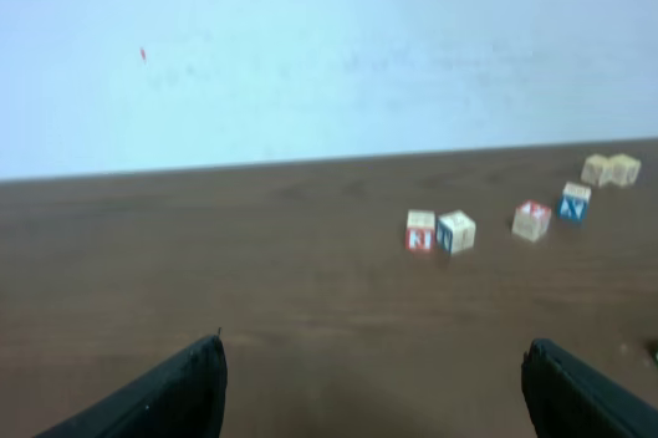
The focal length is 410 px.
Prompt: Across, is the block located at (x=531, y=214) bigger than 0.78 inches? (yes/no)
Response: yes

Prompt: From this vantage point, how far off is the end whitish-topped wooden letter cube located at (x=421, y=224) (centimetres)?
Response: Estimated at 43.0 centimetres.

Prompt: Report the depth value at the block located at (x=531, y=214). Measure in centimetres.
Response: Estimated at 43.9 centimetres.

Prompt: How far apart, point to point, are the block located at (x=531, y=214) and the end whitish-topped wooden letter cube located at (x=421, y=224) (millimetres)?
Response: About 122 millimetres, straight-line.

